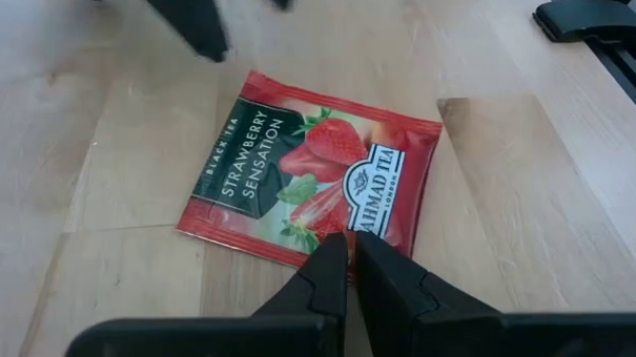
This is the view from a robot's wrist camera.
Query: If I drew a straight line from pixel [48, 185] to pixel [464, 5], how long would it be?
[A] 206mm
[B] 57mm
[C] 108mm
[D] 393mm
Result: A
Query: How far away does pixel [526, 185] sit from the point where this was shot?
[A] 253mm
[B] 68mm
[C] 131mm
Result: C
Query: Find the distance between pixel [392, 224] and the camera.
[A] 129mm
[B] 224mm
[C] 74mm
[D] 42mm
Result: A
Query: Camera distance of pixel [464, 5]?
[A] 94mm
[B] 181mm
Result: B
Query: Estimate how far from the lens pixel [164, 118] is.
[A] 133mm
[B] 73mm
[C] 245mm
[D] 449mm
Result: A
